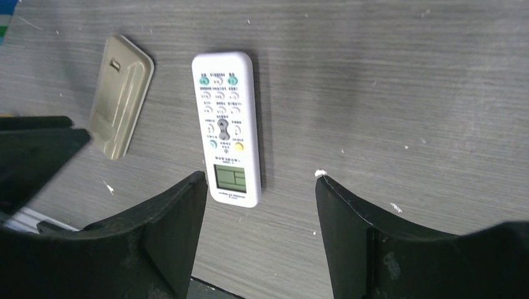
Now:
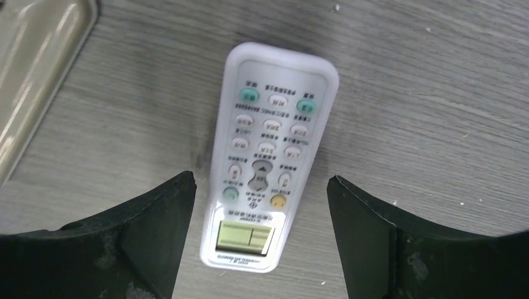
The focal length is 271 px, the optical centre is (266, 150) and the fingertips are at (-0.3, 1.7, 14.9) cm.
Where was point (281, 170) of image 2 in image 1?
[233, 124]
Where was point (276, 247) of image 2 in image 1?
[251, 185]
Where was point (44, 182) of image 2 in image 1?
[144, 154]
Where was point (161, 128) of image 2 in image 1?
[185, 114]
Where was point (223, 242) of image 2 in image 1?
[220, 182]
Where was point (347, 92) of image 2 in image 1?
[272, 70]
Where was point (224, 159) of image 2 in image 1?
[203, 121]
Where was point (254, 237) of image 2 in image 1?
[236, 177]
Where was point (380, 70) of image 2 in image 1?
[286, 50]
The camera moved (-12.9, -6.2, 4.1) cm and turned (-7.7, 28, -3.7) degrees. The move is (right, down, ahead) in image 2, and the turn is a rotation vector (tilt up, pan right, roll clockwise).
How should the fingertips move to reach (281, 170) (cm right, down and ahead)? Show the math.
Match in image 1: (233, 124)
Lens distortion: small
Without the rotation = (233, 124) rotated by (7.7, -28, 3.7) degrees = (77, 68)
Parallax in x = 77 − 281 = -204 px
Pixels from centre = 77 − 266 = -189 px
Depth = (focal length × move right − pixels from centre × move ahead) / parallax = (271 × (-12.9) − (-189) × 4.1) / (-204) = (-3495.9 − (-774.9)) / (-204) = -2721 / (-204) = 13.3 cm
Right of the camera = (x − centre x) × depth / focal length = (281 − 266) × 13.3 / 271 = 0.7 cm
Down from the camera = (y − centre y) × depth / focal length = (170 − 150) × 13.3 / 271 = 1.0 cm
From the fingertips = (right, down, depth) − fingertips = (0.7, 1.0, 13.3) − (-0.3, 1.7, 14.9) = (1.0, -0.7, -1.6) cm
Between the fingers? maybe
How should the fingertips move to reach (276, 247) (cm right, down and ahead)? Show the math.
Match in image 1: (251, 185)
Lens distortion: small
Without the rotation = (251, 185) rotated by (7.7, -28, 3.7) degrees = (101, 144)
Parallax in x = 101 − 276 = -175 px
Pixels from centre = 101 − 266 = -165 px
Depth = (focal length × move right − pixels from centre × move ahead) / parallax = (271 × (-12.9) − (-165) × 4.1) / (-175) = (-3495.9 − (-676.5)) / (-175) = -2819.4 / (-175) = 16.1 cm
Right of the camera = (x − centre x) × depth / focal length = (276 − 266) × 16.1 / 271 = 0.6 cm
Down from the camera = (y − centre y) × depth / focal length = (247 − 150) × 16.1 / 271 = 5.8 cm
From the fingertips = (right, down, depth) − fingertips = (0.6, 5.8, 16.1) − (-0.3, 1.7, 14.9) = (0.9, 4.1, 1.2) cm
Between the fingers? no
